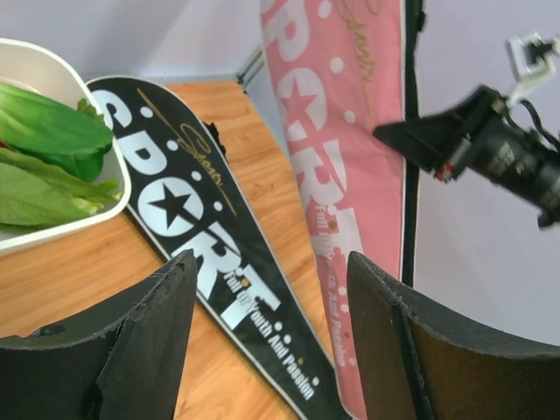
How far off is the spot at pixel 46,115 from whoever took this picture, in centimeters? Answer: 44 cm.
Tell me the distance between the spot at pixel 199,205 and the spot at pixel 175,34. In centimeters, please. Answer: 32 cm.
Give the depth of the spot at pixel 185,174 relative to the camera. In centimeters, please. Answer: 63 cm.
